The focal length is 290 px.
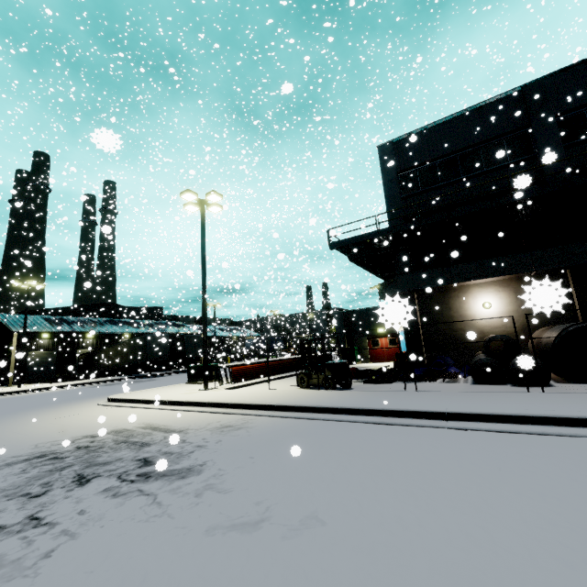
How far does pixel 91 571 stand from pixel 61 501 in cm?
208

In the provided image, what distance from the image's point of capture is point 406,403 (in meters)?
7.80

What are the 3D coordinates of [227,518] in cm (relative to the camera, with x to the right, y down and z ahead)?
(-78, 263, 342)

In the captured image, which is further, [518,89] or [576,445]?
[518,89]

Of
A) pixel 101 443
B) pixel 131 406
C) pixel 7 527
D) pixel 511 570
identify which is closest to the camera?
pixel 511 570

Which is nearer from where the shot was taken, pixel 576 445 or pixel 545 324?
pixel 576 445

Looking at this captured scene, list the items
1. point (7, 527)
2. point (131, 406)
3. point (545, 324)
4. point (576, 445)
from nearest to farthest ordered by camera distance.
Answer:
point (7, 527)
point (576, 445)
point (131, 406)
point (545, 324)

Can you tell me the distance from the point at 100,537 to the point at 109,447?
164 inches

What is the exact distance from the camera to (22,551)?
3.11 m

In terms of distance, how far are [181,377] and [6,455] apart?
22581 millimetres

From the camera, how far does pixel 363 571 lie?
247 cm

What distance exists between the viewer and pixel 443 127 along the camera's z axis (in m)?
18.3

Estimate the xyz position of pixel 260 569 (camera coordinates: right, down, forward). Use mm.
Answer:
(-288, 2434, 2592)

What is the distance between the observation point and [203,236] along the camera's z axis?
1559 centimetres

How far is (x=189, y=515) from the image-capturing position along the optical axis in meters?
3.57

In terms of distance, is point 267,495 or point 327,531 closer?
point 327,531

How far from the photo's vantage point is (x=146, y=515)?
3639mm

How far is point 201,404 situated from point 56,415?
6.15 metres

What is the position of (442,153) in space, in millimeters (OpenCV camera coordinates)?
(9212, -8645, 18141)

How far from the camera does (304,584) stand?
94.0 inches

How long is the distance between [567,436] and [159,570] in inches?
260

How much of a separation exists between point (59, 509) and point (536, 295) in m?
5.75

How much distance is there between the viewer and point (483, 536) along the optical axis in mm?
2801
